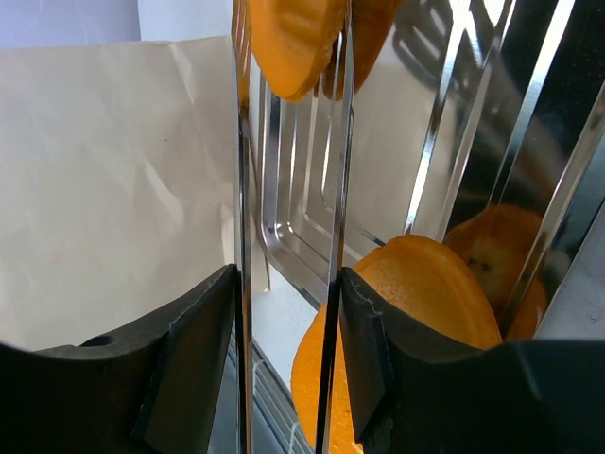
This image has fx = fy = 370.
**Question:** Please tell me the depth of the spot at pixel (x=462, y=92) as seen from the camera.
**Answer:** About 17.7 cm

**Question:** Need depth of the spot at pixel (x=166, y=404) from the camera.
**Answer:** About 7.4 cm

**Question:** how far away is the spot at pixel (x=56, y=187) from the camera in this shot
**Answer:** About 26.9 cm

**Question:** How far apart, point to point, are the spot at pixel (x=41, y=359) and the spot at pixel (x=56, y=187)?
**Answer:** About 27.6 cm

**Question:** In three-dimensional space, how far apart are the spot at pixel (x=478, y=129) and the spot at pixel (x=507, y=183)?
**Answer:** About 2.9 cm

